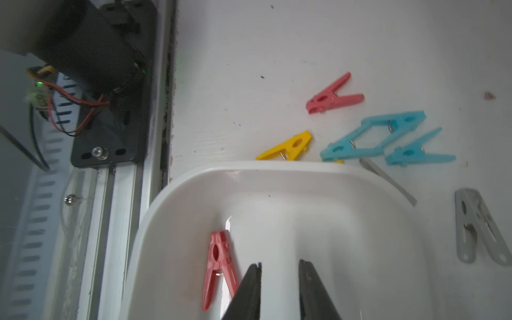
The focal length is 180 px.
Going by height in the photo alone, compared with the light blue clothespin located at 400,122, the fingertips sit lower.
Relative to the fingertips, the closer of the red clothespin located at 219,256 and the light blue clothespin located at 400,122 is the red clothespin.
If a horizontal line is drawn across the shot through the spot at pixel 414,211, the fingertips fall below it.
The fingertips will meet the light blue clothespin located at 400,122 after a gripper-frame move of 122 mm to the right, 46 mm up and 105 mm forward.
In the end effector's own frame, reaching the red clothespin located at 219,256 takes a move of 41 mm to the left, 40 mm down and 38 mm forward.
